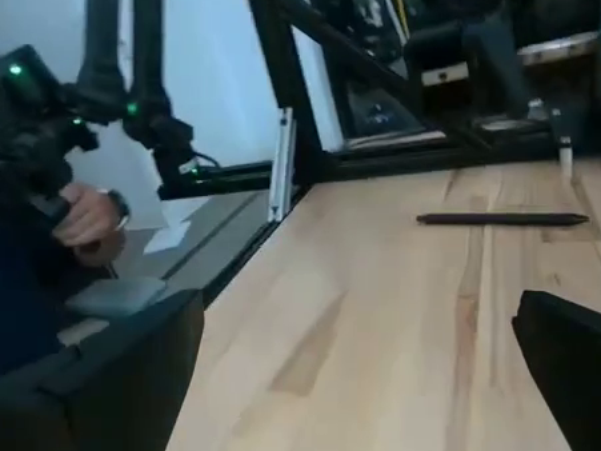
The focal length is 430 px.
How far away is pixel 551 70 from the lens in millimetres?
268

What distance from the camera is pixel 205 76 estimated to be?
8.805 ft

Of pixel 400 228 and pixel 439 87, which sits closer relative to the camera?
pixel 439 87

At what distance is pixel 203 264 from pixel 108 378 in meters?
0.41

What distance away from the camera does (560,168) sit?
0.44 metres

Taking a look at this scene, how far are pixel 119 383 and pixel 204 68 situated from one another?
2.83m

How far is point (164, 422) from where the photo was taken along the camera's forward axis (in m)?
0.09

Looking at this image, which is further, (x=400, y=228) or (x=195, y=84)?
(x=195, y=84)

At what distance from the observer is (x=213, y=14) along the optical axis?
2616 millimetres

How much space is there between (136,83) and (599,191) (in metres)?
0.59

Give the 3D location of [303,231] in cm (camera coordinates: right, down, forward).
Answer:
(0.4, 0.7, 47.5)

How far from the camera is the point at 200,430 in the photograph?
26.3 cm

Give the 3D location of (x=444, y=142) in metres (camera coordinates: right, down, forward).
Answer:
(0.181, -0.104, 0.535)

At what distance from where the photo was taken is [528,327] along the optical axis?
98 mm

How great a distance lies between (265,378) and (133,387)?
0.737 feet

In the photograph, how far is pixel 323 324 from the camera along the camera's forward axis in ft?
1.05

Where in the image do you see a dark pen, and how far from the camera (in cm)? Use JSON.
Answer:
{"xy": [501, 219], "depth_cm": 37.4}

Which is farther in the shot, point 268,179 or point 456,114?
point 268,179
